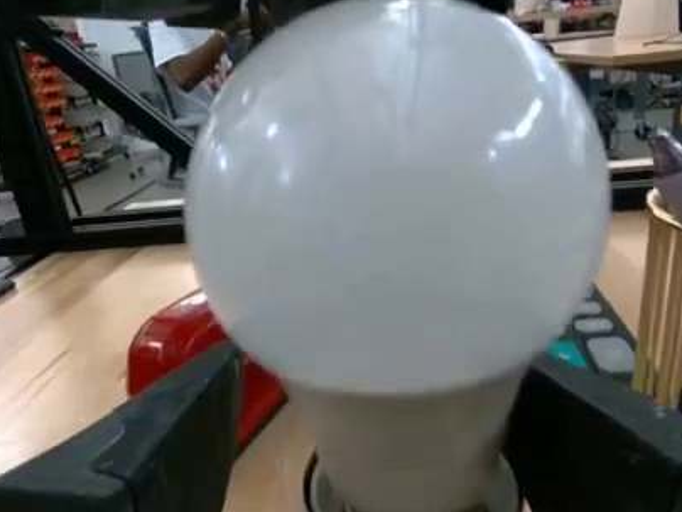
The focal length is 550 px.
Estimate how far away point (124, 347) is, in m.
0.333
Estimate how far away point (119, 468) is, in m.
0.061
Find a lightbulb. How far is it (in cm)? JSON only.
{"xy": [399, 193], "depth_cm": 5.6}
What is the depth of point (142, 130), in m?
0.501
